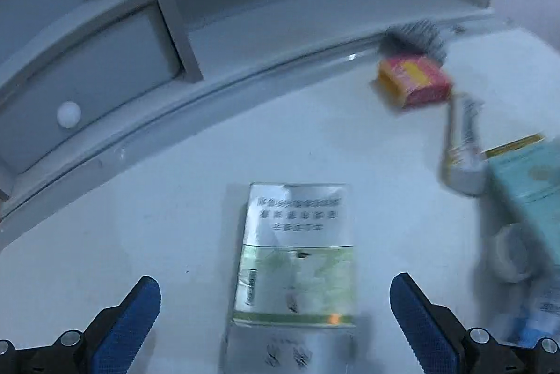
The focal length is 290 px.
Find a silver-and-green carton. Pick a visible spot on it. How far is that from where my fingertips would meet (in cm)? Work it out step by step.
Where the fingertips would meet: pixel (270, 273), depth ~ 13.1 cm
Silver-and-green carton: pixel (292, 286), depth ~ 12.2 cm
Ahead = object depth - fingertip depth = 12.2 - 13.1 = -0.9 cm
Right of the fingertips ~ 1.0 cm
Down from the fingertips ~ 0.4 cm
Total distance = sqrt(ahead**2 + right**2 + down**2) = sqrt((-0.9)**2 + 1.0**2 + 0.4**2) = 1.4 cm
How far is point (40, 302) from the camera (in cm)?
14.4
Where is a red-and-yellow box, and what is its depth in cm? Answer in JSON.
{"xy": [416, 79], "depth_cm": 17.6}
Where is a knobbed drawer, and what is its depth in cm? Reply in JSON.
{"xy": [83, 99], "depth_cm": 20.6}
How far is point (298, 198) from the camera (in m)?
0.148
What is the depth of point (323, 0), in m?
0.315
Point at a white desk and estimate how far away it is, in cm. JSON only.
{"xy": [159, 192], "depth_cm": 17.7}
